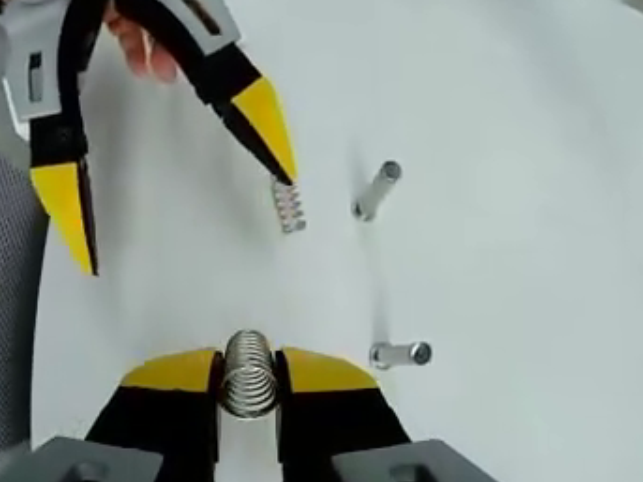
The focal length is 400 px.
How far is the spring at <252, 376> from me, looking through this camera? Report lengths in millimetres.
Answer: Somewhere near 113 mm.
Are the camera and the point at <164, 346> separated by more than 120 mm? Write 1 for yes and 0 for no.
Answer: 1
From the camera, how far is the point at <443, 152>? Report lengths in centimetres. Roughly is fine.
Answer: 29 cm from the camera.
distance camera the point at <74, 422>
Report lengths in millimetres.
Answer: 185 mm from the camera.
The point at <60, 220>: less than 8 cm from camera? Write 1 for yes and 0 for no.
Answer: 0
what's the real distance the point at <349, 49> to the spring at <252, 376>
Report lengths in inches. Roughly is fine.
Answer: I get 11 in.
